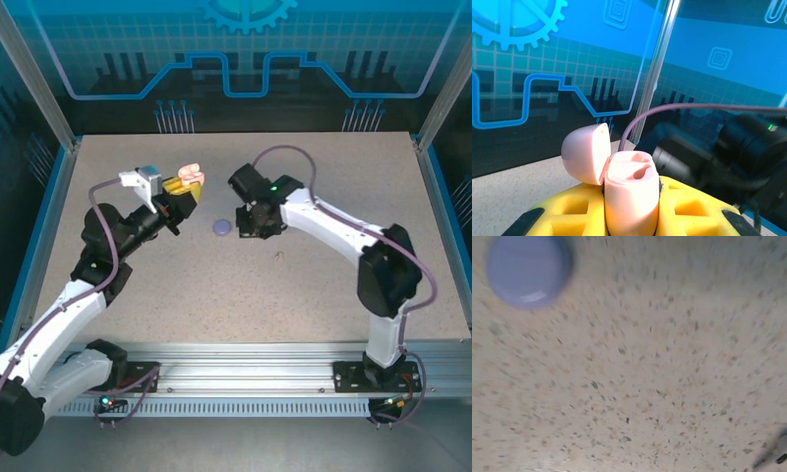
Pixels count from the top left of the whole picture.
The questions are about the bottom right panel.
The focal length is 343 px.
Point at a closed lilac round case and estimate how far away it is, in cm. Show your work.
Pixel: (529, 261)
Edges: (491, 239), (563, 287)
Size in the image = √((563 - 491)² + (287 - 239)²) = 87 px
Real size ≈ 4.8 cm
Distance from the camera = focal length · real size / size in the image = 343 · 4.8 / 87 = 18.9 cm
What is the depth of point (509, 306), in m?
0.212
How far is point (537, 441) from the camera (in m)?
0.222
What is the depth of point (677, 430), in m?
0.203
